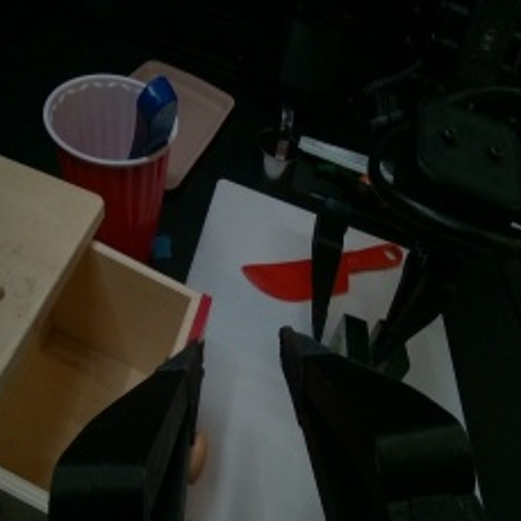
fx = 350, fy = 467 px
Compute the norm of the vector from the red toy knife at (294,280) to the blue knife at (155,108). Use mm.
199 millimeters
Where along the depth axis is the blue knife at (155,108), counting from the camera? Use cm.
20.6 centimeters
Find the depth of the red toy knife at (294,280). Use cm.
35.8 centimeters
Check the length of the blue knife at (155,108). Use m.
0.048 meters
